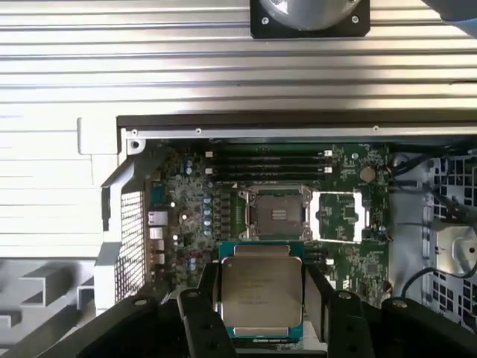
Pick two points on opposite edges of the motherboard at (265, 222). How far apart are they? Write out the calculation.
Actual size: about 30.7 cm
Opposite edges: (148, 221), (391, 224)
Size in pixels = sqrt((391 - 148)^2 + (224 - 221)^2) = 243 px
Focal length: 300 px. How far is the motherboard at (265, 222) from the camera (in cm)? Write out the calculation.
Depth = focal length * actual size / size in pixels = 300 * 30.7 / 243 = 37.9 cm
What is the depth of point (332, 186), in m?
0.378
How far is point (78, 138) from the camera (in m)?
0.231
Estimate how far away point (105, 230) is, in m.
0.248
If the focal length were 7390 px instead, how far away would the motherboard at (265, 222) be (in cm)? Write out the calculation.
Depth = focal length * actual size / size in pixels = 7390 * 30.7 / 243 = 933.6 cm
